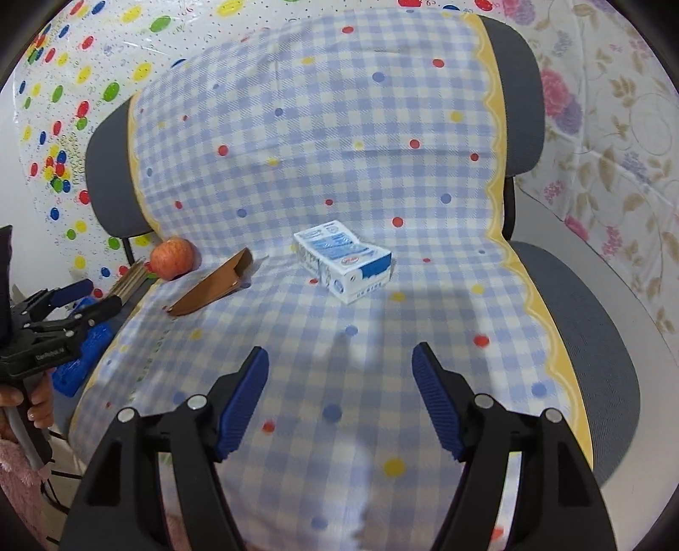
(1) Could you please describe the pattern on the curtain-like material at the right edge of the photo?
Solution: It has pink and purple flowers with beige leaves on a pale background.
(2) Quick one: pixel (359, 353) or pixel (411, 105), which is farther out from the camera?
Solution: pixel (411, 105)
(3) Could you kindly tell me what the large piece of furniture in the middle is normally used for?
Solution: Sitting on
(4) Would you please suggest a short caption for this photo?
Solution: Robot gripper facing items on a covered chair
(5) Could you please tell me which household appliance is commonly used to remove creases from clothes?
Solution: An iron
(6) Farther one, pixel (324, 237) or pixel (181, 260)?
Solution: pixel (181, 260)
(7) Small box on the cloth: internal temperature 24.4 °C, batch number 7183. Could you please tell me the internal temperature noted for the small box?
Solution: 24.4 °C
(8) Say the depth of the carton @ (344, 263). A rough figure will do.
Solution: around 254 mm
